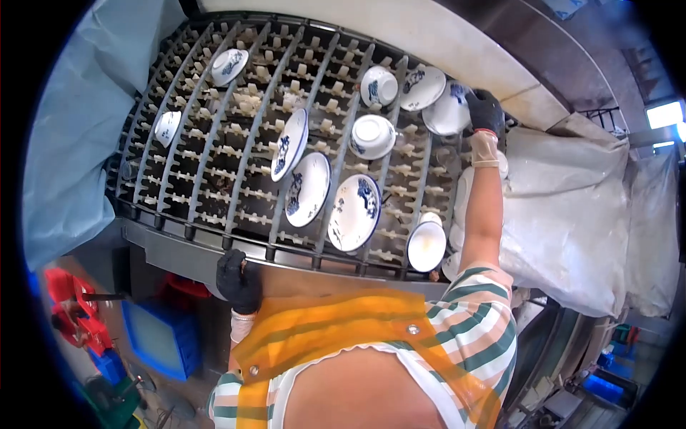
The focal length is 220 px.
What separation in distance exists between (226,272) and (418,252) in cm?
38.7

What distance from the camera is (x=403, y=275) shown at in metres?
0.50

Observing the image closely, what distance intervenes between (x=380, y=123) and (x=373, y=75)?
0.13 m

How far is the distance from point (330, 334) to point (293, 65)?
59.3 centimetres

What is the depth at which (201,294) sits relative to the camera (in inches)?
35.93

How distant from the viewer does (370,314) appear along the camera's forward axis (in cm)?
24.7

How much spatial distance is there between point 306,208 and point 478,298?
0.34 metres

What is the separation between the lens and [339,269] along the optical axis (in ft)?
1.63

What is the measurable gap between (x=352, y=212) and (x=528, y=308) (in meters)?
2.25

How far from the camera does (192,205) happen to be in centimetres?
38.0

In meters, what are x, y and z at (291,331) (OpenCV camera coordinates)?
(-0.081, 0.142, 0.227)

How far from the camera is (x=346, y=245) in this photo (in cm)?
42.4

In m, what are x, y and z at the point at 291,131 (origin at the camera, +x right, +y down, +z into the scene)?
(-0.145, -0.176, 0.438)

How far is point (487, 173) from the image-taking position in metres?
0.36

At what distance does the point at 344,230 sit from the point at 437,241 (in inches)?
8.43

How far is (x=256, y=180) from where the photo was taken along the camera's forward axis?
82.1 centimetres

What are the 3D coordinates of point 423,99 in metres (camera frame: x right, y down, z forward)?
(0.161, -0.284, 0.480)

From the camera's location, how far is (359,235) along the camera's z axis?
1.355ft
